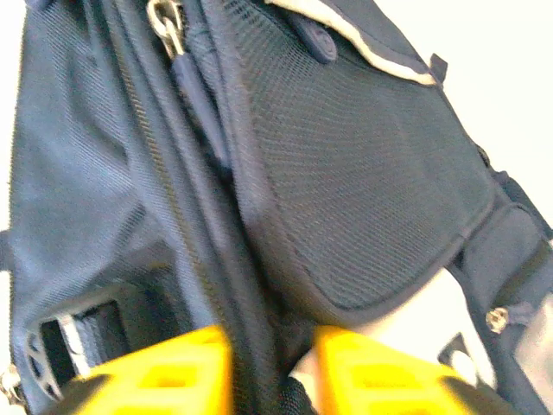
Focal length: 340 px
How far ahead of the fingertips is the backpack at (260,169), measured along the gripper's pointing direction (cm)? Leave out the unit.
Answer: 1.2
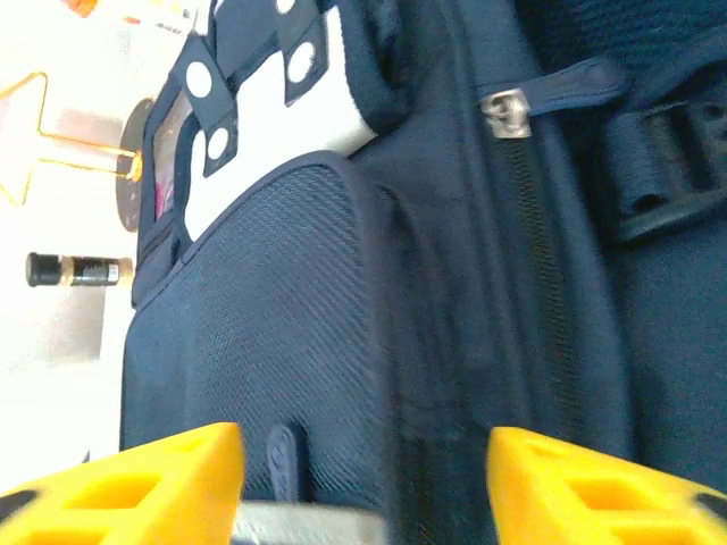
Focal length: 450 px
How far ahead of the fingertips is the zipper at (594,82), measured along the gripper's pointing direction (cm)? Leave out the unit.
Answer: 6.2
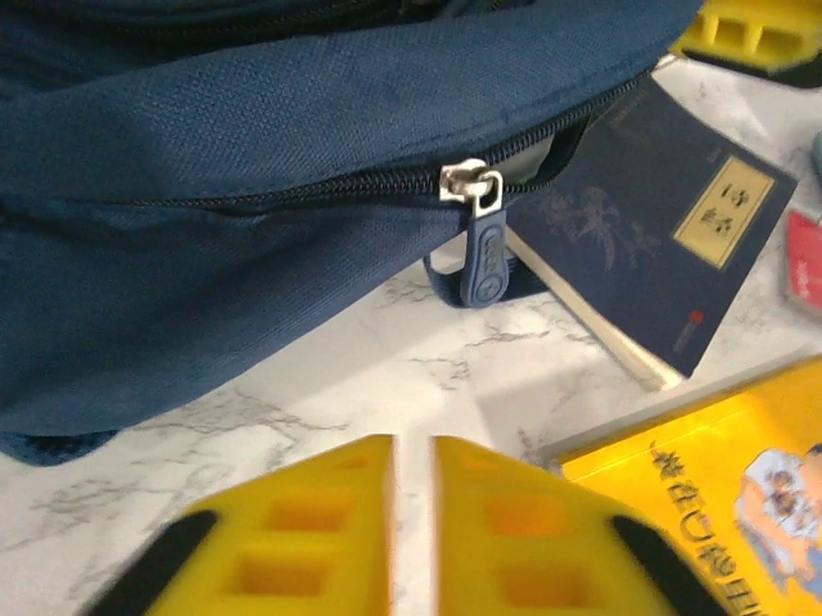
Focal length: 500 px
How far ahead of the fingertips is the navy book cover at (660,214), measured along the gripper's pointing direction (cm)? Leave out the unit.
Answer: 20.7
